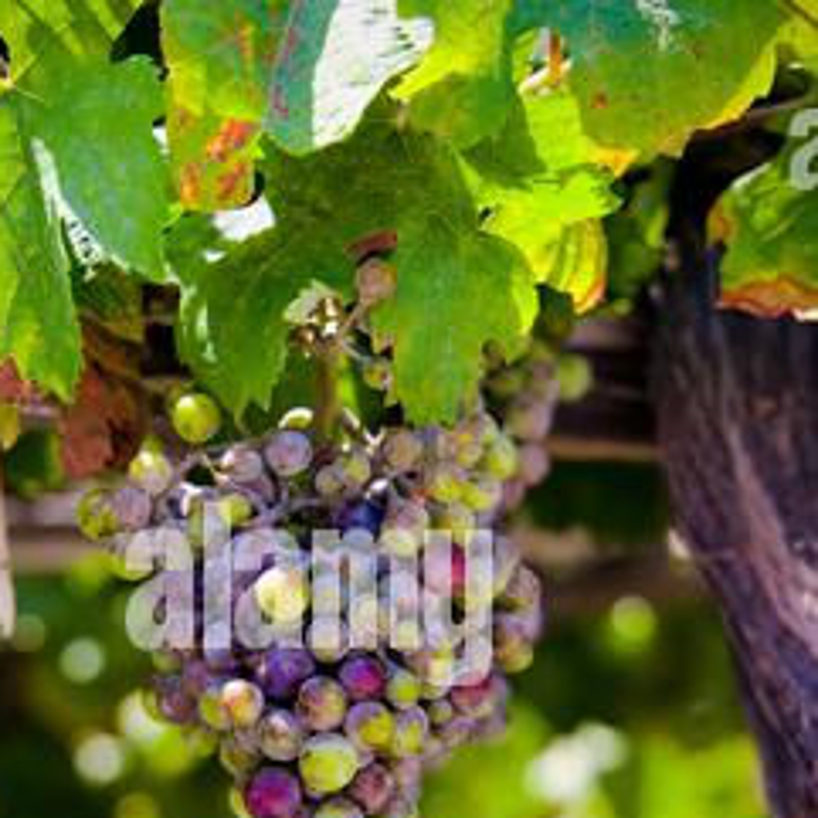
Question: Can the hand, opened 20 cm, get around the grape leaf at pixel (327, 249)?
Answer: Yes.

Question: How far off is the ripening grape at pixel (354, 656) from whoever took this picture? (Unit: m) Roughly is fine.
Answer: 0.93 m.

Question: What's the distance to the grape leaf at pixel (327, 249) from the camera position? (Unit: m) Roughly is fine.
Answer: 0.94 m.

